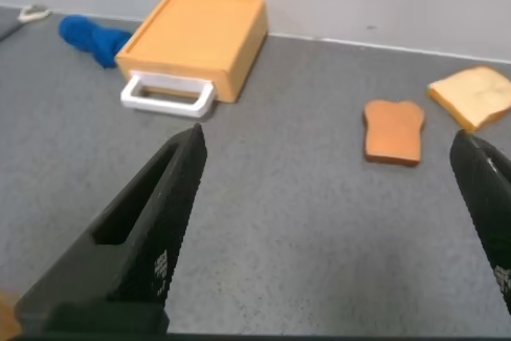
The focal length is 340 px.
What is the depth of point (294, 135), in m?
0.544
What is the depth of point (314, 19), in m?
0.652
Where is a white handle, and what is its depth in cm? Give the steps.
Pixel: (196, 85)
Opposite edges: (124, 88), (213, 100)
Size in pixels = √((213 − 124)² + (100 − 88)²) = 90 px
Actual size ≈ 15.1 cm
Depth = focal length × actual size ÷ size in pixels = 340 × 15.1 ÷ 90 = 57.0 cm
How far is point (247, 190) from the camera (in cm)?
48.8
